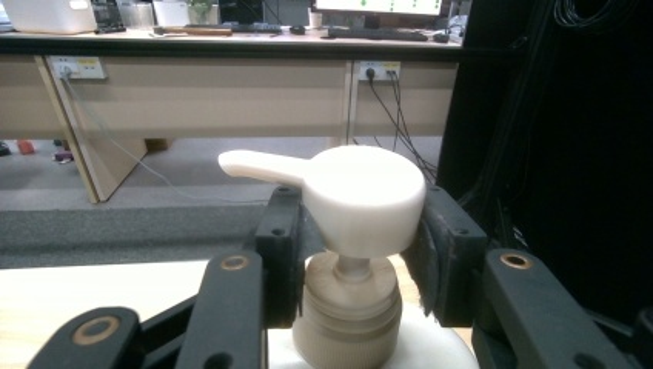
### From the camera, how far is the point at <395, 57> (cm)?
95.2

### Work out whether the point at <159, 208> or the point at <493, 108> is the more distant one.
point at <159, 208>

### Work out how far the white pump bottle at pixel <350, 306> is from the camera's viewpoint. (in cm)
8.7

